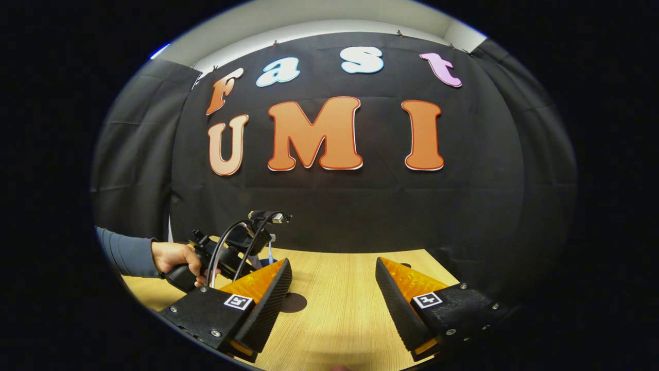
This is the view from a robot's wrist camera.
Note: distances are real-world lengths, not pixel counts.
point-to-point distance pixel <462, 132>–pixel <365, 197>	493 mm
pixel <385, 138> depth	518 mm
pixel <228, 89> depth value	619 mm
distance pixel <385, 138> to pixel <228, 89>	895 mm
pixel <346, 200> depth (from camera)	585 mm
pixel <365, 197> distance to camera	570 mm
